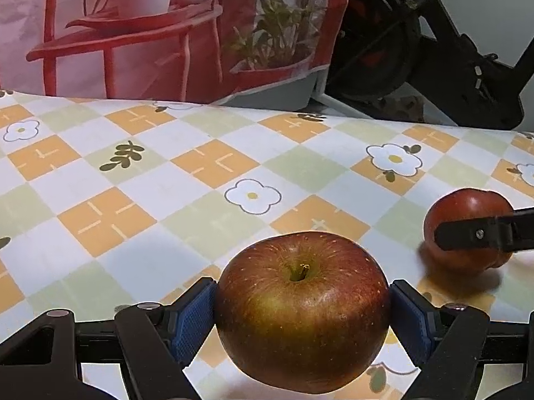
true width of the red apple at x=301, y=305:
6.0 centimetres
farther from camera (the exercise bike at x=381, y=52 vs the red apple at x=301, y=305):
the exercise bike
distance from the exercise bike at x=381, y=52 to the red apple at x=301, y=305:
131.8 centimetres
